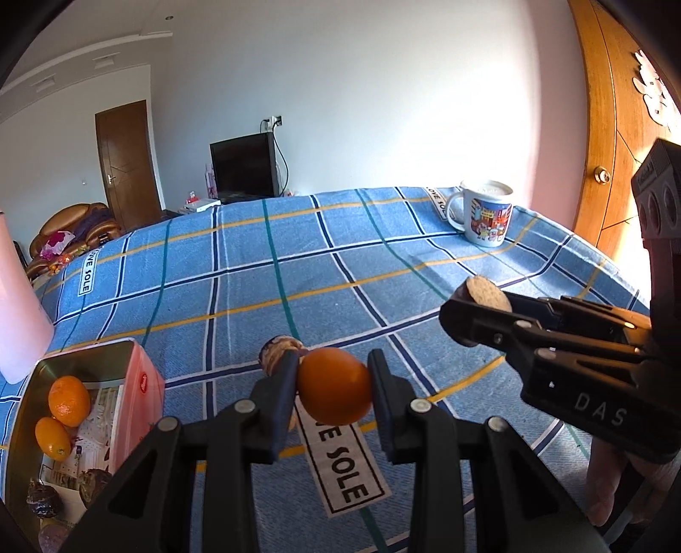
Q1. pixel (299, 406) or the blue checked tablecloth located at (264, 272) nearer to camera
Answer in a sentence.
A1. For pixel (299, 406) versus the blue checked tablecloth located at (264, 272), closer to the camera is pixel (299, 406).

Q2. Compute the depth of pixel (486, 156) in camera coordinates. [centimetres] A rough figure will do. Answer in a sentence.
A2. The camera is separated from pixel (486, 156) by 90 centimetres.

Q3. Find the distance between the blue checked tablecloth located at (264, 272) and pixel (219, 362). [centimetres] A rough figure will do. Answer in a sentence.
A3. distance from the blue checked tablecloth located at (264, 272) to pixel (219, 362) is roughly 14 centimetres

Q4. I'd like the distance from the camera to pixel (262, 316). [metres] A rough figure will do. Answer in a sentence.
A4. Pixel (262, 316) has a depth from the camera of 0.24 metres.

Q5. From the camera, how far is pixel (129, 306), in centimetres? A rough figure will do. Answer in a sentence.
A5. The camera is separated from pixel (129, 306) by 25 centimetres.

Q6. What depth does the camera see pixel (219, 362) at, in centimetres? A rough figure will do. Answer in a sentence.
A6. The estimated depth of pixel (219, 362) from the camera is 19 centimetres.

